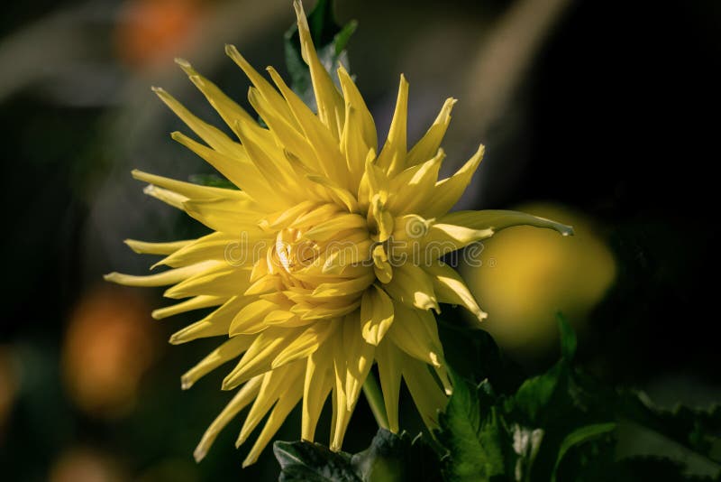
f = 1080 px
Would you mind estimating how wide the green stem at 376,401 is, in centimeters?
0.5 centimeters
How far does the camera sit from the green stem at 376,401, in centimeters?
36.5 centimeters
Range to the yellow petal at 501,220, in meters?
0.337 meters
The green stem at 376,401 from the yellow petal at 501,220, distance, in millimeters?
77 millimeters
